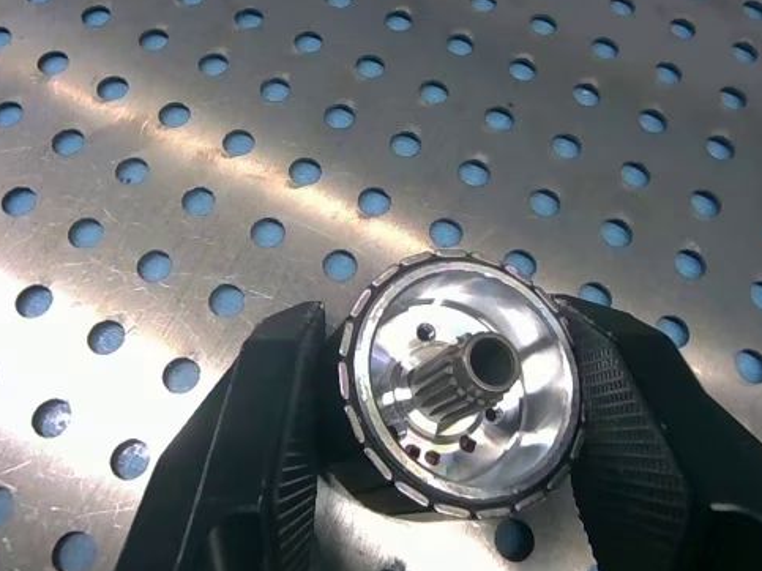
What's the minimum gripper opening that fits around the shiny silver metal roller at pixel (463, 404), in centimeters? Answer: Around 3.5 centimeters, I'd say.
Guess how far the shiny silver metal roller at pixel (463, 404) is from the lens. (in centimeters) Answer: It's roughly 8.6 centimeters from the lens.
